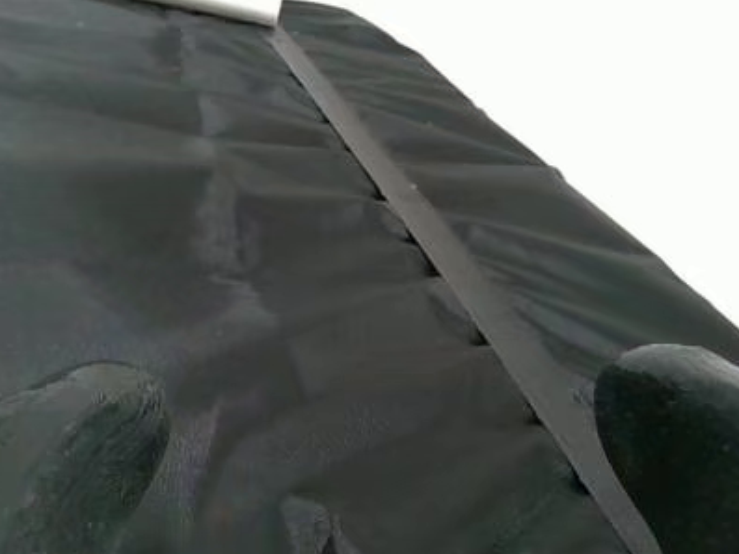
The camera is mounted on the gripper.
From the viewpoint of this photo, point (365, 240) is 11.1 inches away.
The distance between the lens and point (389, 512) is 6.9 inches.
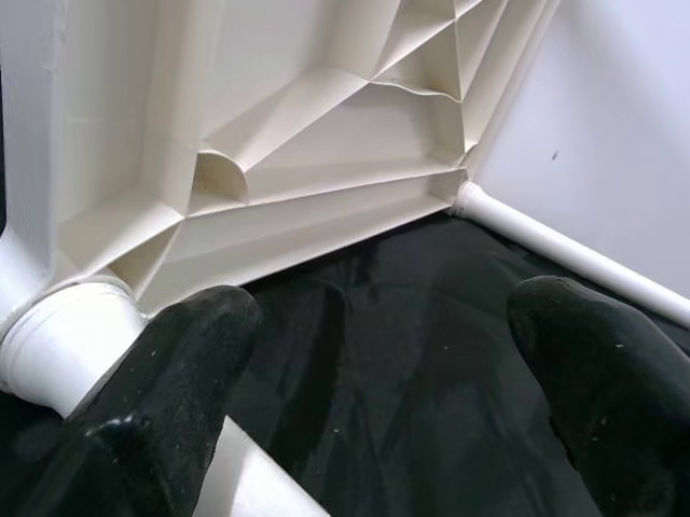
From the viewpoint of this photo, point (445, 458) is 8.1 inches away.
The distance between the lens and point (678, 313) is 18.3 inches.
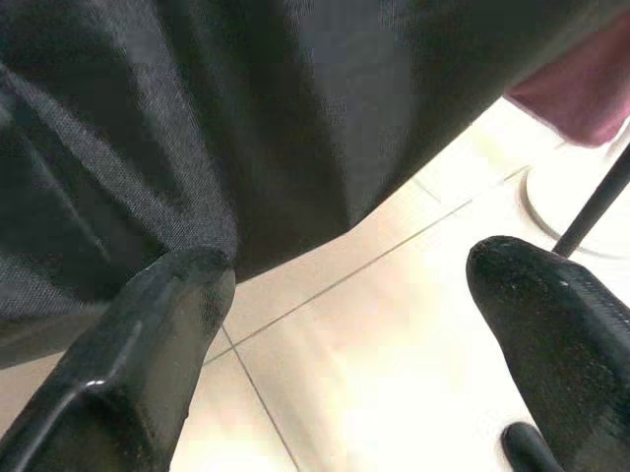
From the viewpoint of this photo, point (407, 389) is 26.9 inches away.
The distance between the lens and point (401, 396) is 26.6 inches.
